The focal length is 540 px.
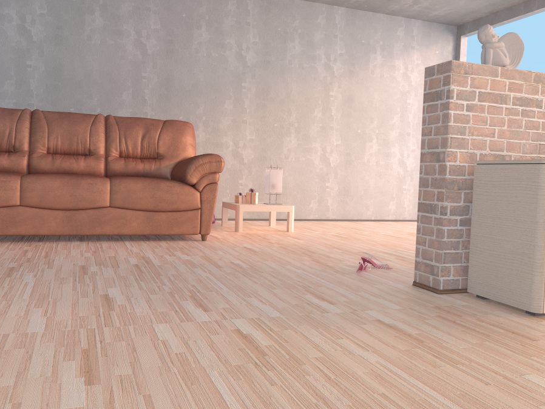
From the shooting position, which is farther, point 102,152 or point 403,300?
point 102,152

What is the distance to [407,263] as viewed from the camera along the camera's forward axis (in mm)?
3293

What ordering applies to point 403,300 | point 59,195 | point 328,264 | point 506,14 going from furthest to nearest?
point 506,14 → point 59,195 → point 328,264 → point 403,300

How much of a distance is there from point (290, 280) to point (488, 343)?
43.6 inches

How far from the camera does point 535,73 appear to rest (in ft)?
8.36

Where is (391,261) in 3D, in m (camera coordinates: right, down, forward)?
(0.75, 0.36, 3.37)

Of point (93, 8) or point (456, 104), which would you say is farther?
point (93, 8)

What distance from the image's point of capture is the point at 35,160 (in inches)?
163

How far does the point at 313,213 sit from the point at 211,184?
240 centimetres

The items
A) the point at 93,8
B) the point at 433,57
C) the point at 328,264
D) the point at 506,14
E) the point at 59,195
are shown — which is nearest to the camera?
the point at 328,264

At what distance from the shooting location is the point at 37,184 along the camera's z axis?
3591 millimetres

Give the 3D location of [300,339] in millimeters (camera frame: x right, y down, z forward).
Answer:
(89, 425, 1692)

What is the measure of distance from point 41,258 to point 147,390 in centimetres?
201

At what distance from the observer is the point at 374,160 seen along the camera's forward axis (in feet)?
21.1

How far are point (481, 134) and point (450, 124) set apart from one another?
18cm

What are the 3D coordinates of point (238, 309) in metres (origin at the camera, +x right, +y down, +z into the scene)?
(-0.13, 0.40, 2.04)

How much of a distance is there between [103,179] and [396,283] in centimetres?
219

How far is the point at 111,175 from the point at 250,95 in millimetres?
2079

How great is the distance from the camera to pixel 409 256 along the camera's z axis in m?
3.61

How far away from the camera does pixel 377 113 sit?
6407 millimetres

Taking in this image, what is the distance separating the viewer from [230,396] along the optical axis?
49.0 inches

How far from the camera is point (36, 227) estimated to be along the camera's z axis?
3613 mm

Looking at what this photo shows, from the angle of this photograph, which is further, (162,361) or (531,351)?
(531,351)
